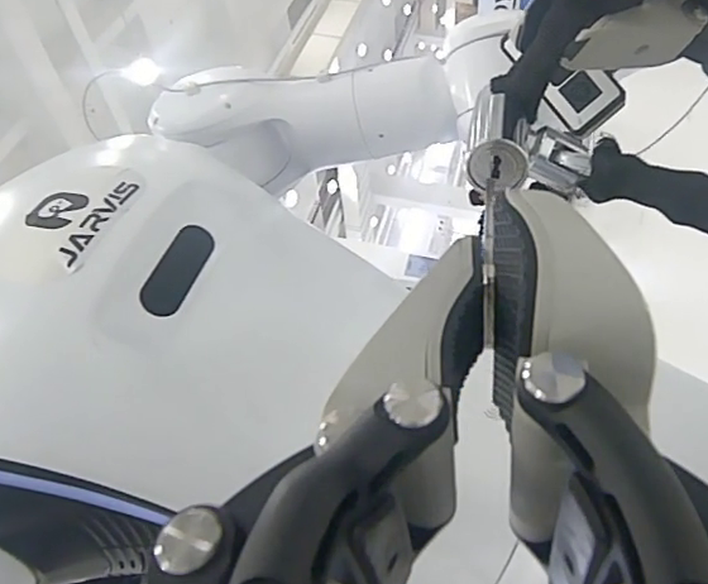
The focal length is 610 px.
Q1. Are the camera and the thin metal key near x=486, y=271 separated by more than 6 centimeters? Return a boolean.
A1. true

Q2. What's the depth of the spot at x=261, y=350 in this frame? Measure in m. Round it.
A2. 0.43

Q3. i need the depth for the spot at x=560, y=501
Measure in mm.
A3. 85

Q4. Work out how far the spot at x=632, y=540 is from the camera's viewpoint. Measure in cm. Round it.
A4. 7

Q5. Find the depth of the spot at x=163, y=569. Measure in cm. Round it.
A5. 7

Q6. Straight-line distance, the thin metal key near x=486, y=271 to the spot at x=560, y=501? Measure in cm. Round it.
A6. 4

